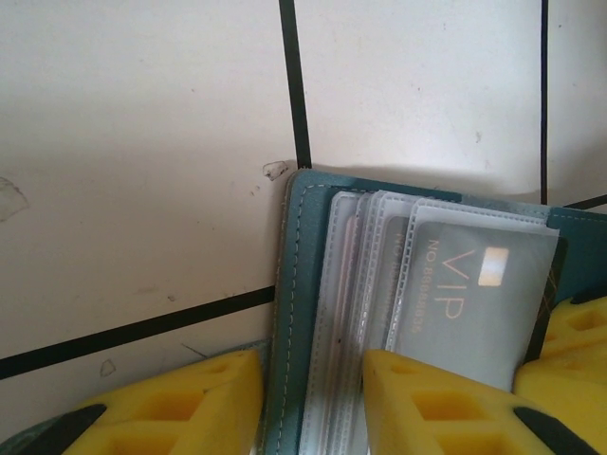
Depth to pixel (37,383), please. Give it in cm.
Estimated at 7 cm.

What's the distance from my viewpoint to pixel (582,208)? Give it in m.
Depth: 0.15 m.

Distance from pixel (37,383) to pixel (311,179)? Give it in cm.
About 7 cm.

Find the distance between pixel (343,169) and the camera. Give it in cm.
The depth is 10 cm.

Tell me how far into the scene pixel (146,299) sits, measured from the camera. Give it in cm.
That's 8 cm.

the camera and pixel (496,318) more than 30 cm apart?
No

